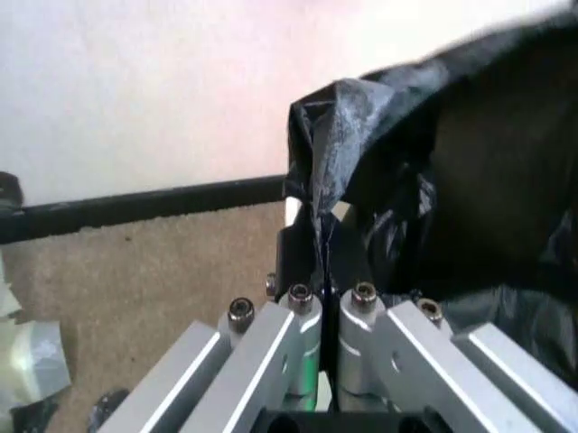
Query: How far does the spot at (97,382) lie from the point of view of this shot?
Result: Roughly 403 mm.
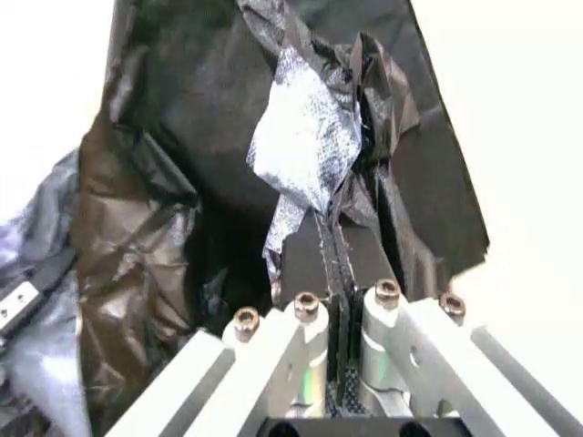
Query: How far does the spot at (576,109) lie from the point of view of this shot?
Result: Roughly 228 mm.
